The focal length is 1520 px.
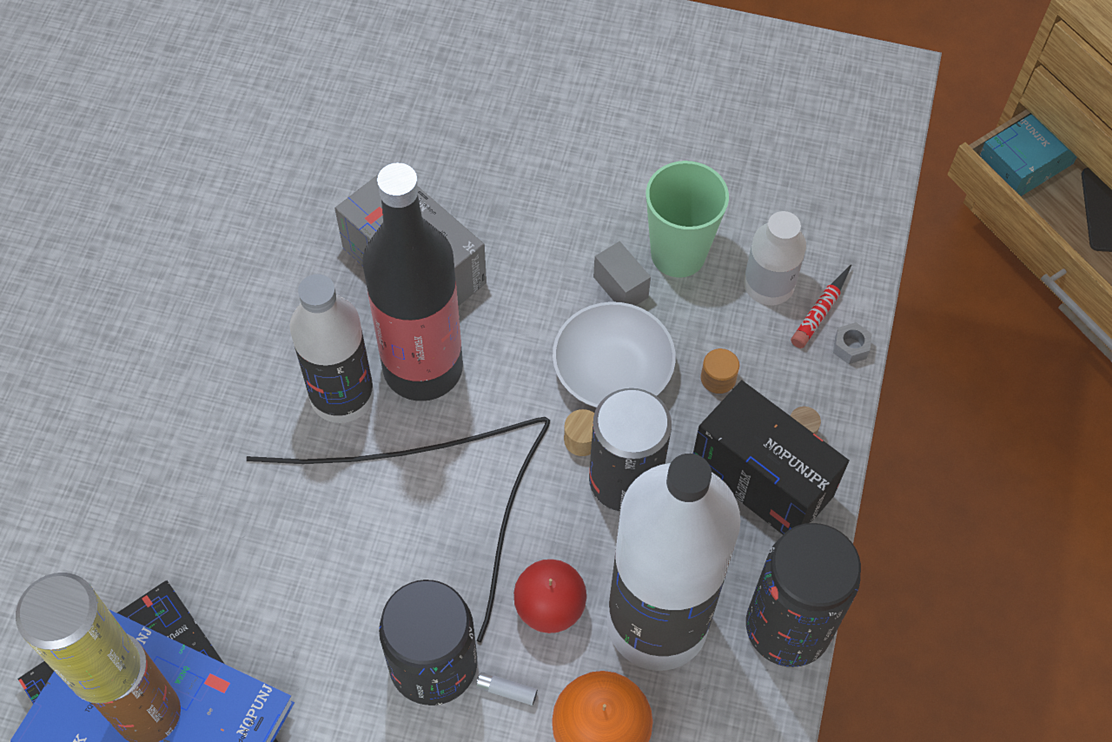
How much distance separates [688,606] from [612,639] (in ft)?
0.539

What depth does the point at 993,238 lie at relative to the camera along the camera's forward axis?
95.68 inches

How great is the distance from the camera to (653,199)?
1.437 m

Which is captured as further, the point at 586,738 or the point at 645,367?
the point at 645,367

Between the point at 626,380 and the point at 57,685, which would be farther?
the point at 626,380

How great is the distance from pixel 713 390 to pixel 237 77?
0.605 m

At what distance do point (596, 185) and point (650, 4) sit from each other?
245 millimetres

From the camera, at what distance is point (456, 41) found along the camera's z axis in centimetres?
161.9

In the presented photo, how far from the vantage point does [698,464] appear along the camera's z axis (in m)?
1.047

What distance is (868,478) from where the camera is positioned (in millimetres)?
2230

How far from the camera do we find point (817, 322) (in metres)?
1.446

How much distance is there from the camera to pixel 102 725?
1232 millimetres

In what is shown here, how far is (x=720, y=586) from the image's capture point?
46.15 inches

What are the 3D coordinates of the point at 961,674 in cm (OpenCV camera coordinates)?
(55.7, 41.7, 209.2)

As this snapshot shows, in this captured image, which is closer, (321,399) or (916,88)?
(321,399)

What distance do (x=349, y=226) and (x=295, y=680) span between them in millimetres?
425

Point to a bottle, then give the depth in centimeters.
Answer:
(331, 352), 128.9 centimeters

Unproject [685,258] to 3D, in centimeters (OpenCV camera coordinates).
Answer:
(12.3, -10.7, 144.4)
